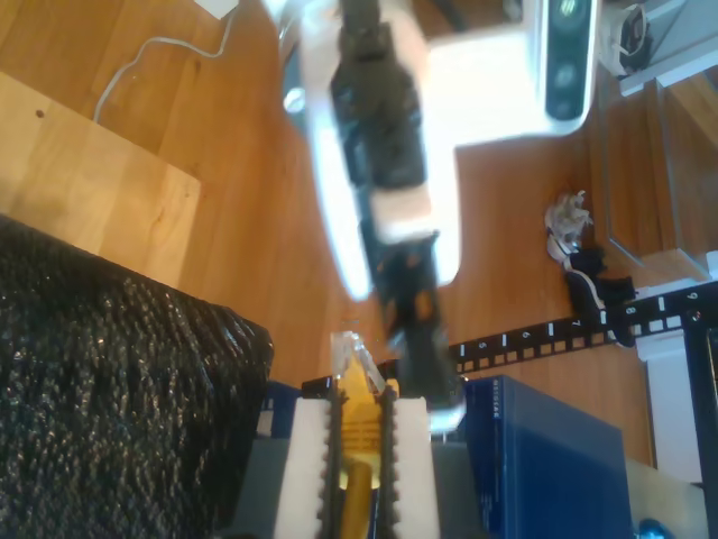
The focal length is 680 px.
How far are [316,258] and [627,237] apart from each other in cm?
170.6

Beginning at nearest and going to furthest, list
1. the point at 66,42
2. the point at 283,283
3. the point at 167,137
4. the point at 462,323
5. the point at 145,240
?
1. the point at 145,240
2. the point at 66,42
3. the point at 167,137
4. the point at 283,283
5. the point at 462,323

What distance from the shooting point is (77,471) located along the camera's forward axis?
1.702ft

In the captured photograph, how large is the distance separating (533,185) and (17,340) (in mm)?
2741

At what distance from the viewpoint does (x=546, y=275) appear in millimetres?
2896

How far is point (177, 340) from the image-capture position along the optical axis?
0.599 m

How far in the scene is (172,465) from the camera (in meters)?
0.574

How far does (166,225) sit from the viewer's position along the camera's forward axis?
29.03 inches

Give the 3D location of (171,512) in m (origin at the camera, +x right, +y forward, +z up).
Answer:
(-0.161, 0.566, -0.202)

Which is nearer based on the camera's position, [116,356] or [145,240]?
[116,356]

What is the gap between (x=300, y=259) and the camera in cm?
200.2

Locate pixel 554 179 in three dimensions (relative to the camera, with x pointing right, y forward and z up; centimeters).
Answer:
(87.1, 318.9, 40.9)

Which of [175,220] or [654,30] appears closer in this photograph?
[175,220]

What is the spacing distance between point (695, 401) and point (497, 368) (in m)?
0.178

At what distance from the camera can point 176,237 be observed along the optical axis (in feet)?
2.433

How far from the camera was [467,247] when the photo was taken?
2.523 m

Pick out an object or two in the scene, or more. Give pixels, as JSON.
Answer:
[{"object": "cable", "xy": [357, 431]}]

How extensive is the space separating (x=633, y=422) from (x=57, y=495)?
300.3cm
